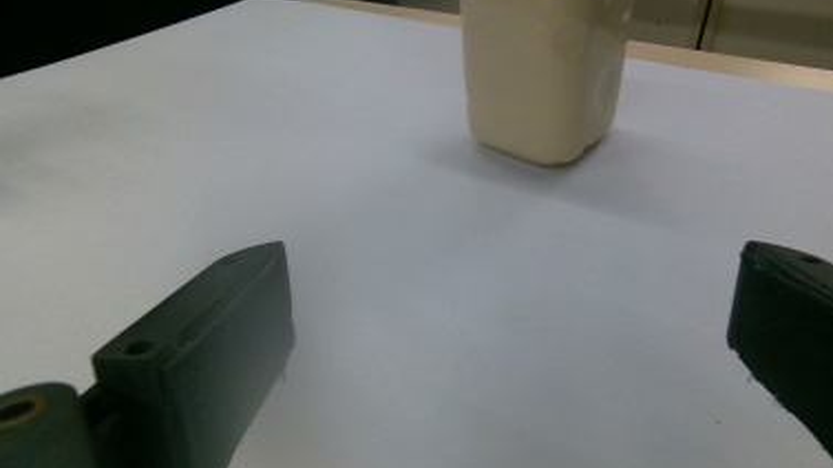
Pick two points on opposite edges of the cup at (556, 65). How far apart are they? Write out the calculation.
Actual size ≈ 9.8 cm
Edges: (465, 65), (624, 65)
Size in the image = 624 - 465 = 159 px
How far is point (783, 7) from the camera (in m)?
1.242
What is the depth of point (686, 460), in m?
0.167
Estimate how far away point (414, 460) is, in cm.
17.3
